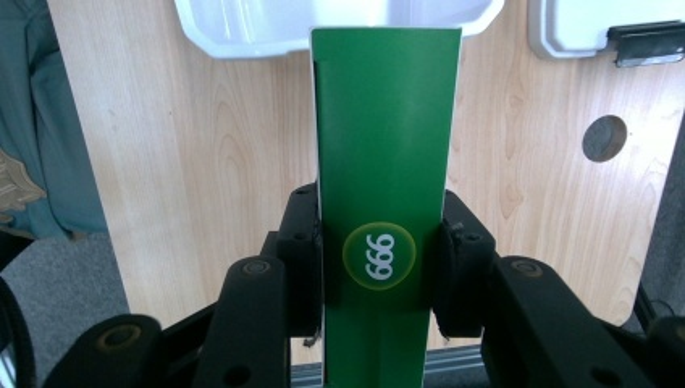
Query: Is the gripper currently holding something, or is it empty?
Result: The gripper is holding an object between its two jaws.
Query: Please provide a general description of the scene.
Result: A black gripper grasps a long green box above a table with a light wood-grain surface. White plastic containers are partly visible along the top edge, and the table has a round hole on its right side. Dark teal fabric and grey flooring can be seen at the left.
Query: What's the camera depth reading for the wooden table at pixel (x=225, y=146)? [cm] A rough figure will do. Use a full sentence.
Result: Along the camera's viewing axis, the wooden table at pixel (x=225, y=146) is 33 centimetres out.
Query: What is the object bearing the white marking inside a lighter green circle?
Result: A green box
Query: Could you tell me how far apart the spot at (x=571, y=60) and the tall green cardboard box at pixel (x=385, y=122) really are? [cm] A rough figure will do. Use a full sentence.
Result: The straight-line distance between the spot at (x=571, y=60) and the tall green cardboard box at pixel (x=385, y=122) is 35 centimetres.
